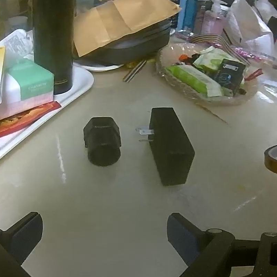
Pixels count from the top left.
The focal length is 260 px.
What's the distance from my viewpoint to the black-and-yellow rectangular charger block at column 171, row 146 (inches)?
10.4 inches

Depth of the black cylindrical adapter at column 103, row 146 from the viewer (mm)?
288 millimeters

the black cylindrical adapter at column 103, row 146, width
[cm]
4.2 centimeters

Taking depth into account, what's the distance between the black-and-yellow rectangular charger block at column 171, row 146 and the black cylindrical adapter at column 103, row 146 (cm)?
7.6 centimeters

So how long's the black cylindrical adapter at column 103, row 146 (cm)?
6.0 centimeters

